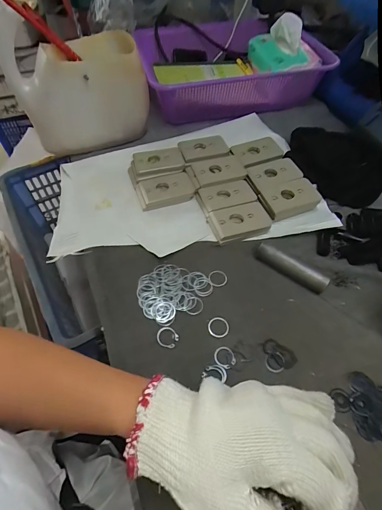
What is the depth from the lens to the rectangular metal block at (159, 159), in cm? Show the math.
Edge pixels: (133, 164), (183, 158)
True size across the view ≈ 8.0 cm
Size in pixels = √((183 − 133)² + (164 − 158)²) = 50 px
Focal length ≈ 310 px
Distance from the camera = focal length × true size ÷ size in pixels = 310 × 8.0 ÷ 50 = 49.6 cm
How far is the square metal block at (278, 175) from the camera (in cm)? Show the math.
Edge pixels: (249, 182), (298, 167)
True size across the view ≈ 7.8 cm
Size in pixels = √((298 − 249)² + (182 − 167)²) = 51 px
Distance from the camera = focal length × true size ÷ size in pixels = 310 × 7.8 ÷ 51 = 47.4 cm
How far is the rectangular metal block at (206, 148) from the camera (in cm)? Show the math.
Edge pixels: (181, 153), (226, 143)
True size across the view ≈ 7.6 cm
Size in pixels = √((226 − 181)² + (153 − 143)²) = 46 px
Distance from the camera = focal length × true size ÷ size in pixels = 310 × 7.6 ÷ 46 = 51.2 cm
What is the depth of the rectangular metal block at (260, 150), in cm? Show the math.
Edge pixels: (236, 157), (278, 145)
True size across the view ≈ 7.1 cm
Size in pixels = √((278 − 236)² + (157 − 145)²) = 44 px
Distance from the camera = focal length × true size ÷ size in pixels = 310 × 7.1 ÷ 44 = 50.0 cm
